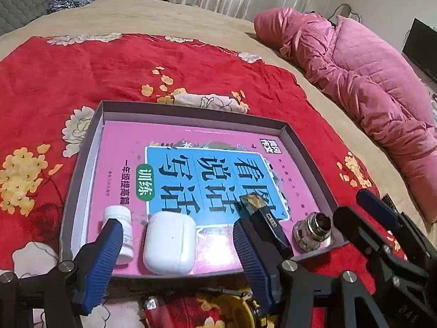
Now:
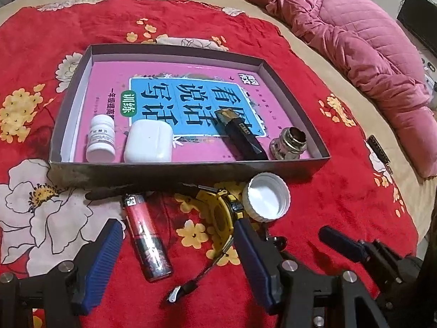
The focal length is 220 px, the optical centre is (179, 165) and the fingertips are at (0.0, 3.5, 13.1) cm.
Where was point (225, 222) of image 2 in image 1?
[248, 325]
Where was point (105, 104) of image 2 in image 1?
[119, 181]
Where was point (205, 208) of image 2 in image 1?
[226, 306]
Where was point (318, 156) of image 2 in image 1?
[341, 241]
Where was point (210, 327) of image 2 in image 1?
out of view
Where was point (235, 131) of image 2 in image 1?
[260, 221]
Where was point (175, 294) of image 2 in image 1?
out of view
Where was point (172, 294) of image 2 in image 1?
out of view
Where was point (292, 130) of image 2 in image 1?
[318, 216]
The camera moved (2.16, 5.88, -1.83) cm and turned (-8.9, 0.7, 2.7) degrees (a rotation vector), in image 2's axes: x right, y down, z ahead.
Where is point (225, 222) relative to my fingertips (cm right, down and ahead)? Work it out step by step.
Same point in image 1: (248, 325)
Lens distortion: too large to triangulate
Depth ≈ 17.7 cm
Right of the camera ≈ 3.9 cm
Down from the camera ≈ 4.8 cm
From the fingertips = (right, down, depth) - fingertips = (3.9, 4.8, 17.7) - (0.0, 3.5, 13.1) = (3.9, 1.3, 4.6) cm
Between the fingers? no
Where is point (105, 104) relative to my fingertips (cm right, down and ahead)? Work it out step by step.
Same point in image 1: (119, 181)
Lens distortion: too large to triangulate
Depth ≈ 24.8 cm
Right of the camera ≈ -8.9 cm
Down from the camera ≈ -7.4 cm
From the fingertips = (right, down, depth) - fingertips = (-8.9, -7.4, 24.8) - (0.0, 3.5, 13.1) = (-8.9, -10.9, 11.7) cm
Between the fingers? no
